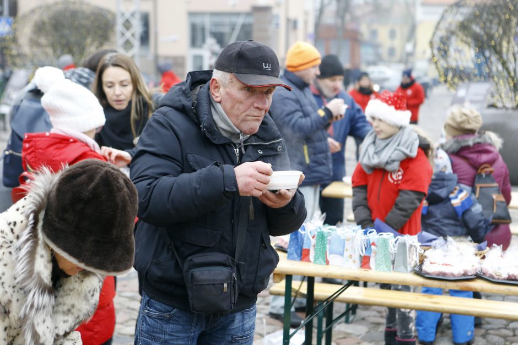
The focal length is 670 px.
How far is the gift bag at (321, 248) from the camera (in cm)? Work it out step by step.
Endpoints: (322, 226), (319, 264)
True size ≈ 23.1 cm
Size in the image = √((322 − 319)² + (264 − 226)²) = 38 px
Depth = focal length × true size / size in the image = 670 × 23.1 / 38 = 407.3 cm
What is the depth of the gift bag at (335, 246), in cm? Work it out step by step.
Endpoints: (337, 230), (335, 265)
True size ≈ 21.3 cm
Size in the image = √((337 − 335)² + (265 − 230)²) = 35 px
Depth = focal length × true size / size in the image = 670 × 21.3 / 35 = 407.7 cm
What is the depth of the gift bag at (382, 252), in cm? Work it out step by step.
Endpoints: (383, 232), (382, 272)
True size ≈ 23.2 cm
Size in the image = √((383 − 382)² + (272 − 232)²) = 40 px
Depth = focal length × true size / size in the image = 670 × 23.2 / 40 = 388.6 cm
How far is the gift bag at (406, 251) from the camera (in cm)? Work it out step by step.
Endpoints: (408, 235), (404, 273)
True size ≈ 22.6 cm
Size in the image = √((408 − 404)² + (273 − 235)²) = 38 px
Depth = focal length × true size / size in the image = 670 × 22.6 / 38 = 398.5 cm
